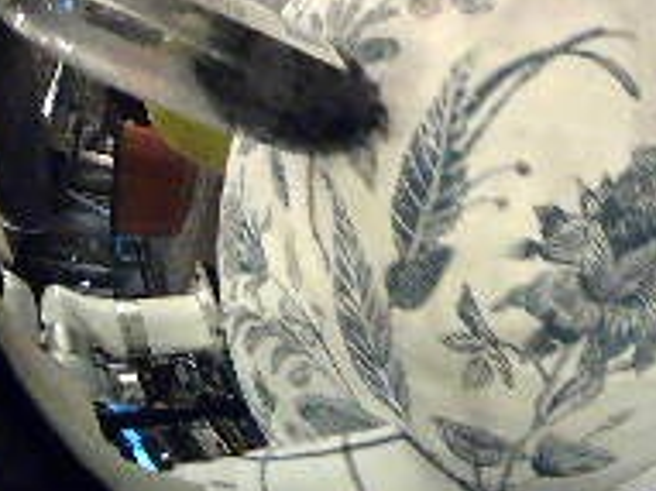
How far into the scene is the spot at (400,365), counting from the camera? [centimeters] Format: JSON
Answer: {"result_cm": 12.1}
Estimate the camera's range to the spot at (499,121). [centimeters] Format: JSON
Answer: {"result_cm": 6.9}
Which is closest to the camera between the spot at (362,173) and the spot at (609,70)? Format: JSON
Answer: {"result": "spot at (609,70)"}
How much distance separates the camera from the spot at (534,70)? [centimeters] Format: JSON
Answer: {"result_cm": 5.4}
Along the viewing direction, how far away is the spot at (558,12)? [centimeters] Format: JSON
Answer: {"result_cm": 3.9}
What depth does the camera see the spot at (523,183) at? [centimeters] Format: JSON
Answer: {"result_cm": 6.8}
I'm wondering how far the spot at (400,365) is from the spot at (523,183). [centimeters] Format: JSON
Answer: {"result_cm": 9.7}
